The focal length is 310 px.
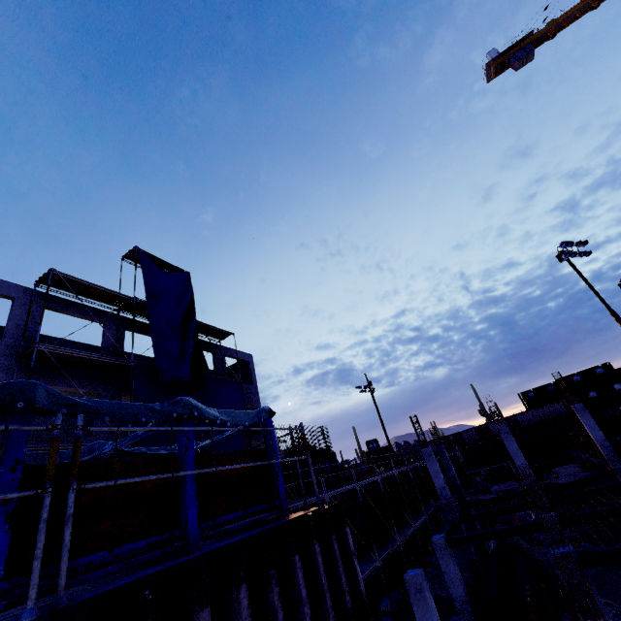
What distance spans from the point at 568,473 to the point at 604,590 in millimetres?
7124

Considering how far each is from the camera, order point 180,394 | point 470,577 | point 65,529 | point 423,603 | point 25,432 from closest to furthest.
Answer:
point 65,529
point 25,432
point 423,603
point 180,394
point 470,577

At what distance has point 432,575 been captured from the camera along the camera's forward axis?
69.7 feet

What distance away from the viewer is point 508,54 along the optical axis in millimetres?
45812

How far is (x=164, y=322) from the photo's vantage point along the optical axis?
1831cm

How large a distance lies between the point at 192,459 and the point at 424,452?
21.0 meters

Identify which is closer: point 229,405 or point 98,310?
point 98,310

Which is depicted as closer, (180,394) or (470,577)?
(180,394)

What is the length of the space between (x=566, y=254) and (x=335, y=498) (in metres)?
24.0

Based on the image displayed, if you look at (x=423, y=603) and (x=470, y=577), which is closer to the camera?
(x=423, y=603)

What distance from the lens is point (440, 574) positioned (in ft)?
68.9

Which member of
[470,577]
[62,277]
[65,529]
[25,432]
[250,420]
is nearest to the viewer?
[65,529]

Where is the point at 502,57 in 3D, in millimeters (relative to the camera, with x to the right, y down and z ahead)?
(28545, -37650, 46250)

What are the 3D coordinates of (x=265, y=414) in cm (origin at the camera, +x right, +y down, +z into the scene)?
(-84, 193, 575)

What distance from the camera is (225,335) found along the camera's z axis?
2412 cm

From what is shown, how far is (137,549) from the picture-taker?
400cm

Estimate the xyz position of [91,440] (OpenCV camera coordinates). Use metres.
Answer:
(-10.02, 5.93, 14.22)

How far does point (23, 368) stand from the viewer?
13.3 meters

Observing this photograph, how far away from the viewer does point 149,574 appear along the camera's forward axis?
281 centimetres

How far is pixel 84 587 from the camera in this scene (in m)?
3.49

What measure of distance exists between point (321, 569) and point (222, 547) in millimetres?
1575

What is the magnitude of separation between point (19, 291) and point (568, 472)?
36.6 metres

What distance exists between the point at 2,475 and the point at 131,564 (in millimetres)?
1470
